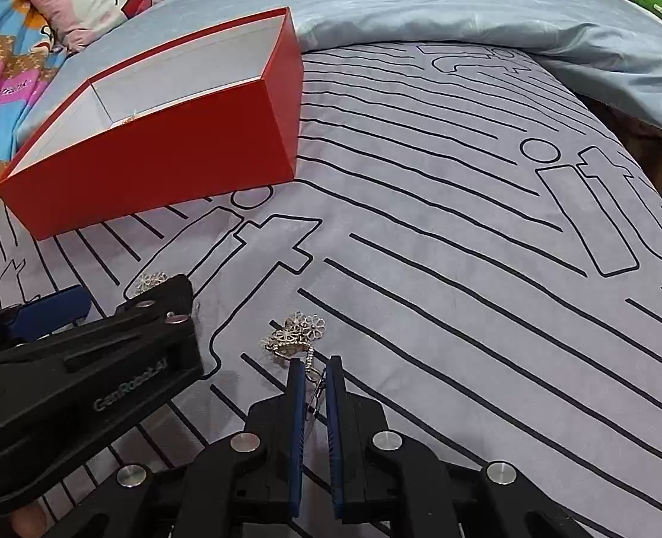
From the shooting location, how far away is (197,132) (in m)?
0.175

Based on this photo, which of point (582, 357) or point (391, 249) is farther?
point (391, 249)

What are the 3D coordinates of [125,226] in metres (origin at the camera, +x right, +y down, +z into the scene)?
(-0.134, -0.029, 0.213)

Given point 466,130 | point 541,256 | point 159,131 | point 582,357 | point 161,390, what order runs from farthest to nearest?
1. point 466,130
2. point 159,131
3. point 541,256
4. point 582,357
5. point 161,390

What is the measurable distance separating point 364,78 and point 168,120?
175 mm

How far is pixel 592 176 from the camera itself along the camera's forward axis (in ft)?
0.560

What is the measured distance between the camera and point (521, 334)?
0.129 m

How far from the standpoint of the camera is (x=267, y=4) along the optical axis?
42.0 cm

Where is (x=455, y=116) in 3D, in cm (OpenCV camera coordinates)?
(8.4, -10.2, 22.2)

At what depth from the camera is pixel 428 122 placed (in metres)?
0.221

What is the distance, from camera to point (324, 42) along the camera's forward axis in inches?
12.73

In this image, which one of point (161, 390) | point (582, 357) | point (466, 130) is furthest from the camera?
point (466, 130)

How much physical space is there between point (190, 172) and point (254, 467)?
17.3 centimetres

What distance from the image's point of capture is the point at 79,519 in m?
0.043

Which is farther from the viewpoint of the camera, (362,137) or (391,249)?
(362,137)

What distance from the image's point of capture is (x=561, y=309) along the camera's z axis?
0.429 feet

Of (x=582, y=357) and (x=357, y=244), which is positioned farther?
(x=357, y=244)

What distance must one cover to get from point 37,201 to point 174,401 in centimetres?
18.9

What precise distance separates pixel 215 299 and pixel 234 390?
0.154ft

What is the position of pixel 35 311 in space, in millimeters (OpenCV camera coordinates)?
(-144, 20, 136)

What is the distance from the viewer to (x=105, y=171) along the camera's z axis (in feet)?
0.616

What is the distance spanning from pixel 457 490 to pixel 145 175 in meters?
0.215

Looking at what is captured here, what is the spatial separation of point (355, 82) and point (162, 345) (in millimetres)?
257
